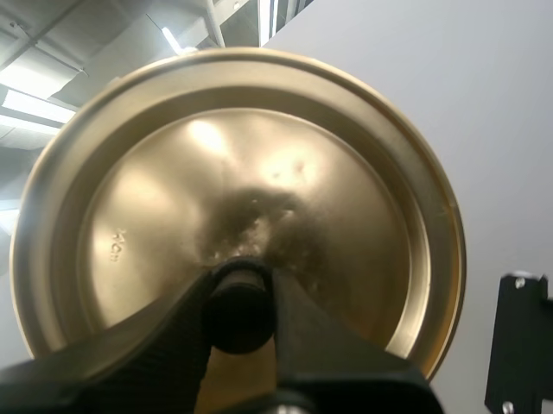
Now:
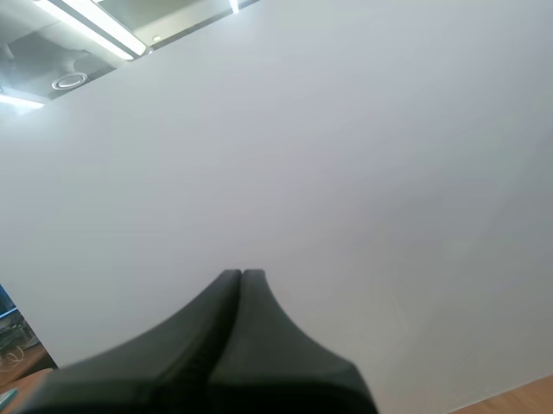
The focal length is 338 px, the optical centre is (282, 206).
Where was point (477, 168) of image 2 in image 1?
[537, 197]
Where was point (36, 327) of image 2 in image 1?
out of view
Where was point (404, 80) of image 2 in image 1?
[422, 125]
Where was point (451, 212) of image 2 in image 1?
[522, 257]
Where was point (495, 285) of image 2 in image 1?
out of view
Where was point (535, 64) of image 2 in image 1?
out of view
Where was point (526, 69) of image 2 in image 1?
out of view
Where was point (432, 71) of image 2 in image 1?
[451, 103]
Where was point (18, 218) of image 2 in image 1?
out of view
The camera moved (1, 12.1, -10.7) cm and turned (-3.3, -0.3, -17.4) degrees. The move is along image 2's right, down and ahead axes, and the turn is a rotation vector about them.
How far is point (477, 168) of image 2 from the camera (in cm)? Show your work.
In image 1: (537, 197)
Lens distortion: small
With the camera's turn undone = (537, 197) rotated by (3.3, 0.3, 17.4) degrees = (533, 255)
Parallax in y = 255 - 168 = 87 px
Pixels from centre = 255 - 206 = 49 px
Depth = (focal length · move down - pixels from centre · move ahead) / parallax = (338 · 12.1 - 49 · (-10.7)) / 87 = (4089.8 - (-524.3)) / 87 = 4614.1 / 87 = 53.0 cm
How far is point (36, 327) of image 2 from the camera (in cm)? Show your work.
In image 1: out of view, so can't triangulate
Estimated depth ≈ 56.3 cm
